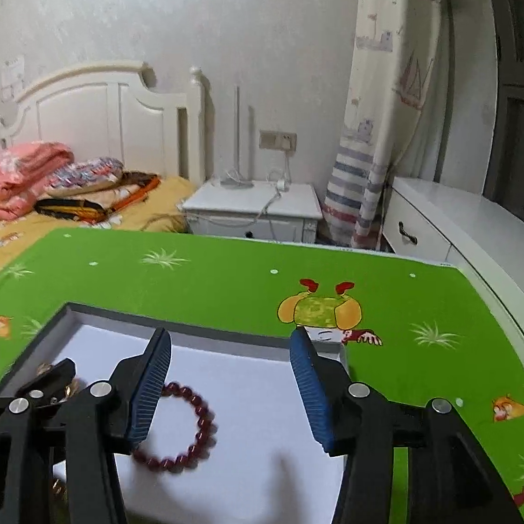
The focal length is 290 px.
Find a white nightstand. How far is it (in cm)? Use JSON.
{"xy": [217, 212], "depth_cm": 105.1}
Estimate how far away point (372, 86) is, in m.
0.787
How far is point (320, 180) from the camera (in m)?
1.311
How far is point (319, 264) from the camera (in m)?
0.413
